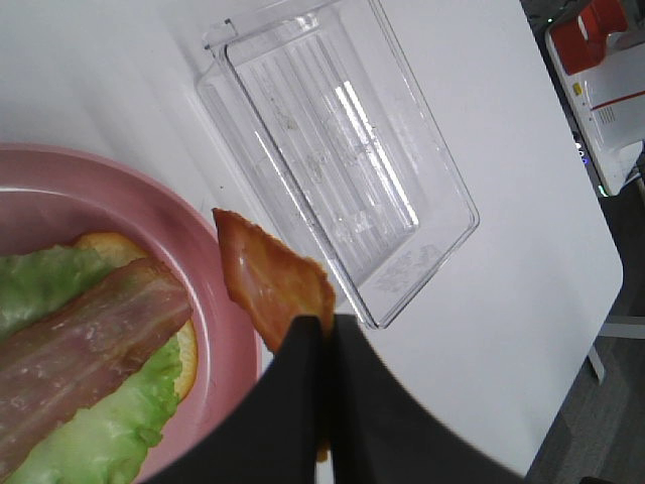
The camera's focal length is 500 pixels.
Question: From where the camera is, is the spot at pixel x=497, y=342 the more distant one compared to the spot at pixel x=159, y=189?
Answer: yes

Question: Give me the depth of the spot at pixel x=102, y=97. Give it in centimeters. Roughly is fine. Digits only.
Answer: 27

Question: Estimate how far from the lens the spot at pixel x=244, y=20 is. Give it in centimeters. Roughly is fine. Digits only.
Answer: 32

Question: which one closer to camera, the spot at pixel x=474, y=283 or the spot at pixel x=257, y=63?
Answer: spot at pixel x=257, y=63

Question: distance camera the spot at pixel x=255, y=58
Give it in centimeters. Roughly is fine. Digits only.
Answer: 33

